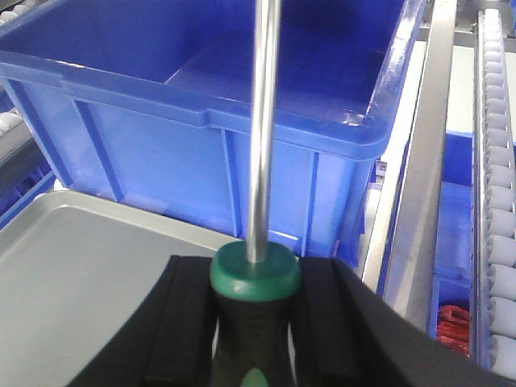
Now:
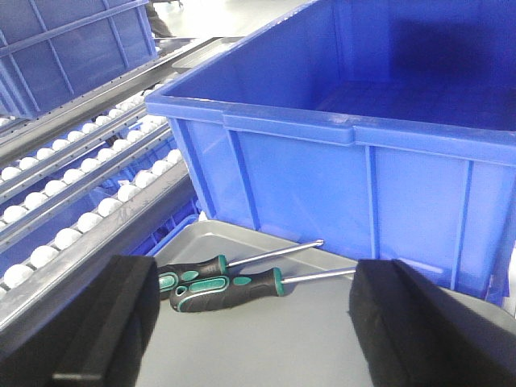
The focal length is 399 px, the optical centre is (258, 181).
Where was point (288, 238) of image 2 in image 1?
[153, 210]
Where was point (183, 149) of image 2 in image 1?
[22, 112]
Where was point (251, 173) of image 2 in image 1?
[107, 144]
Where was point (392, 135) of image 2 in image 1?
[245, 121]
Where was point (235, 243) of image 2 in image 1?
[96, 214]
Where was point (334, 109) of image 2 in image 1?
[210, 60]
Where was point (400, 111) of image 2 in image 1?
hidden
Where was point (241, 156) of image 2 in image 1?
[92, 126]
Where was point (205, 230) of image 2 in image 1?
[60, 201]
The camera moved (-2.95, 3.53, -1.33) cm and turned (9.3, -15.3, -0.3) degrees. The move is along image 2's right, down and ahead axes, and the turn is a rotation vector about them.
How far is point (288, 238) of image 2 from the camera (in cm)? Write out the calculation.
Match in image 1: (153, 210)
Lens distortion: small
Corrected for the turn = (153, 210) rotated by (-9.3, 15.3, 0.3) degrees = (261, 274)
Disparity in y = 274 − 238 = 36 px
Pixels from centre = 274 − 181 = 93 px
Depth = (focal length × move down − pixels from centre × move ahead) / disparity = (399 × 3.53 − 93 × (-1.33)) / 36 = (1408.47 − (-123.69)) / 36 = 1532.16 / 36 = 42.6 cm
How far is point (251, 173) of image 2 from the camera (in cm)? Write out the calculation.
Match in image 1: (107, 144)
Lens distortion: small
Corrected for the turn = (107, 144) rotated by (-9.3, 15.3, 0.3) degrees = (220, 209)
Disparity in y = 209 − 173 = 36 px
Pixels from centre = 209 − 181 = 28 px
Depth = (focal length × move down − pixels from centre × move ahead) / disparity = (399 × 3.53 − 28 × (-1.33)) / 36 = (1408.47 − (-37.24)) / 36 = 1445.71 / 36 = 40.2 cm
